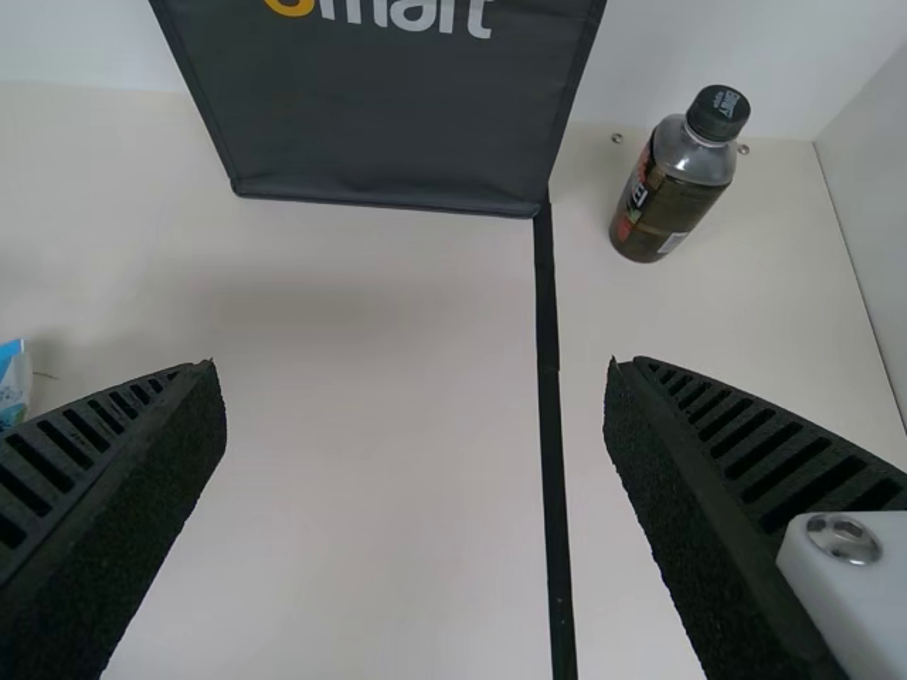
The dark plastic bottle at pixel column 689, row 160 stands 16.2 cm high.
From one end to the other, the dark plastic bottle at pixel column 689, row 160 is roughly 16.4 cm.
